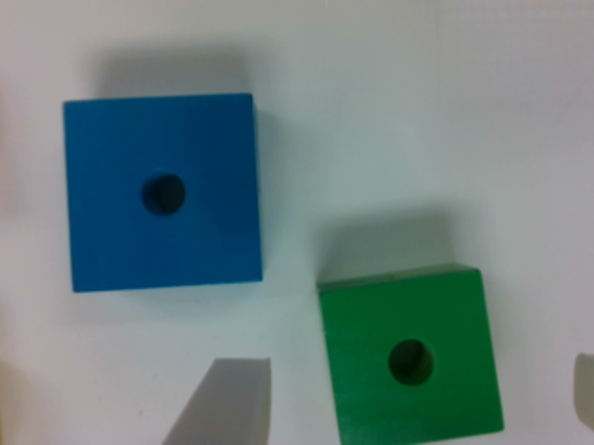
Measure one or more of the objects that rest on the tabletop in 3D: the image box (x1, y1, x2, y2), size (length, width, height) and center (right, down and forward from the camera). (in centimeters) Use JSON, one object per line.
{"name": "blue cube", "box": [65, 95, 262, 291], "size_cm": [6.8, 6.8, 2.9], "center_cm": [-4.8, -1.1, 22.1]}

